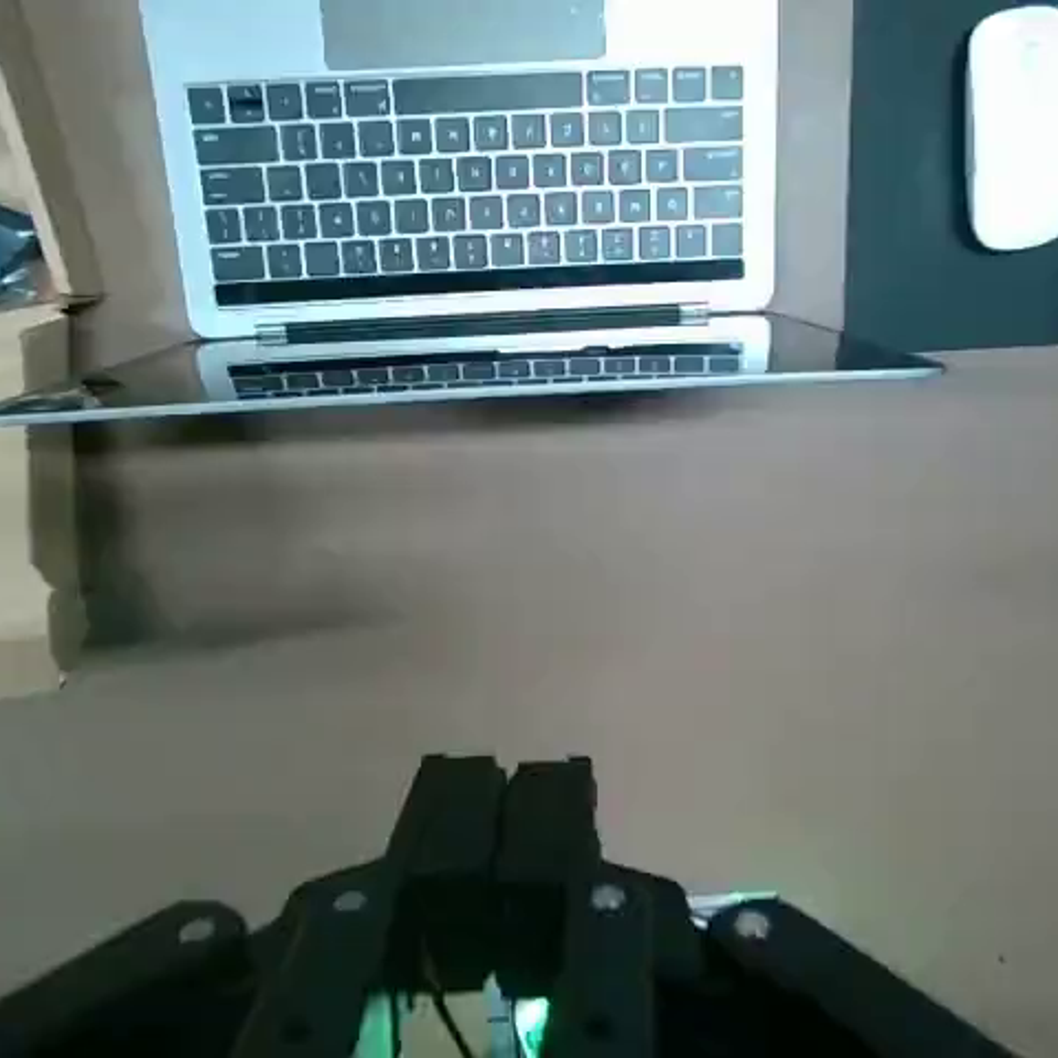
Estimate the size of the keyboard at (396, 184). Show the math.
Real size ≈ 27.2 cm
Endpoints: (204, 195), (743, 166)
Size in pixels = sqrt((743 - 204)^2 + (195 - 166)^2) = 540 px
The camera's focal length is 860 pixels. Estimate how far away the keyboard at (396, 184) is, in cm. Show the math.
Depth = focal length * real size / size in pixels = 860 * 27.2 / 540 = 43.3 cm
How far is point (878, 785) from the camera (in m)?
0.537
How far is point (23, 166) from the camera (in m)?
0.386
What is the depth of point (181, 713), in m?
0.504
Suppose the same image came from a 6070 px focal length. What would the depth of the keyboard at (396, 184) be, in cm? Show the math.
Depth = focal length * real size / size in pixels = 6070 * 27.2 / 540 = 305.7 cm
